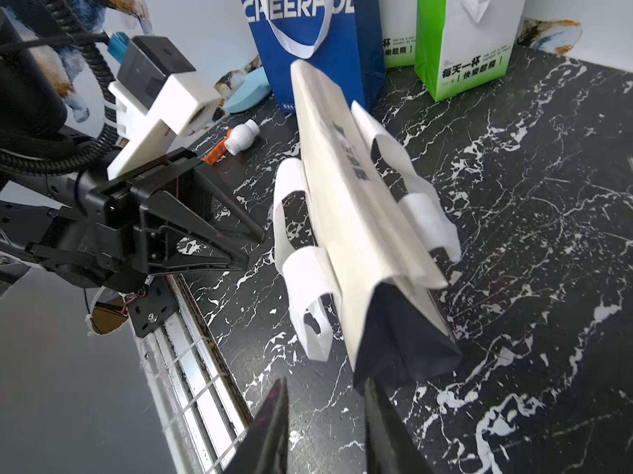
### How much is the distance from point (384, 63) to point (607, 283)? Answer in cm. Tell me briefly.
Best guess: 44.9 centimeters.

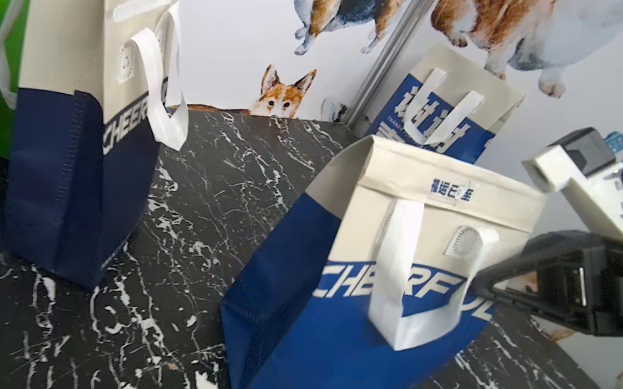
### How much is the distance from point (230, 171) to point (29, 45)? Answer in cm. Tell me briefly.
Best guess: 39.0 centimeters.

